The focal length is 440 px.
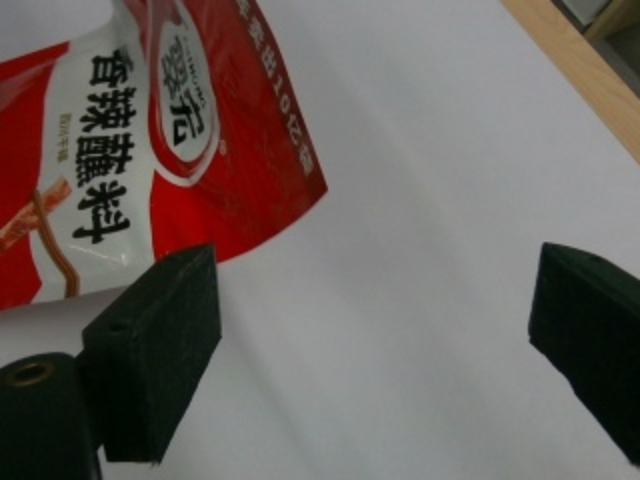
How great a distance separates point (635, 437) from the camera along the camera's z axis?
0.070m

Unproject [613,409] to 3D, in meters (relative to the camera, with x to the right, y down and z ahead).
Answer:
(0.052, 0.030, 0.075)

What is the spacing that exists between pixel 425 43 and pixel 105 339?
1.124 feet

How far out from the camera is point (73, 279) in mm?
189

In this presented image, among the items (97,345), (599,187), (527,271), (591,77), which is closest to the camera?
(97,345)

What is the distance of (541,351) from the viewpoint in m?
0.095

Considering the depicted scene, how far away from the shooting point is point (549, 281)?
91mm

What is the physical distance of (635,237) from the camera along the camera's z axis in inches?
11.89

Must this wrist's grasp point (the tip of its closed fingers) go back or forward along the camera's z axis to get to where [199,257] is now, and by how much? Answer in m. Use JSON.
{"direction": "back", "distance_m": 0.023}

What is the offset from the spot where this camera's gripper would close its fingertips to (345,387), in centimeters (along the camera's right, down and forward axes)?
(0.0, 7.2, 11.9)

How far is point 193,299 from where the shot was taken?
3.31 inches

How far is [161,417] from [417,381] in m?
0.191

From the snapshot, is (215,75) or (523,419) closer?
(215,75)

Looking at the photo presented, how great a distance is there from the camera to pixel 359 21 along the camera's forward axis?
1.102 feet

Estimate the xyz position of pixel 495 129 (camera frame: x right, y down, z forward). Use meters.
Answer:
(0.130, -0.083, 0.317)

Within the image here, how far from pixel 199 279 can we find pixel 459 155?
0.842ft

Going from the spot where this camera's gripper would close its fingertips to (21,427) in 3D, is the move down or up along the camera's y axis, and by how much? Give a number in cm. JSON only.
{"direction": "down", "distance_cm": 1.6}

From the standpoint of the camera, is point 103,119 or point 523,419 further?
point 523,419

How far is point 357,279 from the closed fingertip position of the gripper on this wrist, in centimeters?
14.4

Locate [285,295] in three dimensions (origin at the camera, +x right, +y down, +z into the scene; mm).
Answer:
(-19, 31, 245)

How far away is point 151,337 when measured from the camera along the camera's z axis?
0.068 m

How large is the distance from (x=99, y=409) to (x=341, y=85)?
281mm

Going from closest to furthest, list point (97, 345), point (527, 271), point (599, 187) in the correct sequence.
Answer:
1. point (97, 345)
2. point (527, 271)
3. point (599, 187)

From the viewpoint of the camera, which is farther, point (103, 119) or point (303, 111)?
point (303, 111)

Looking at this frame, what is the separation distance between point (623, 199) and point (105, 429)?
0.362 m

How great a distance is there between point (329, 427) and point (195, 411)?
0.221ft

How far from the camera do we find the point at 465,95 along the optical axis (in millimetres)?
325
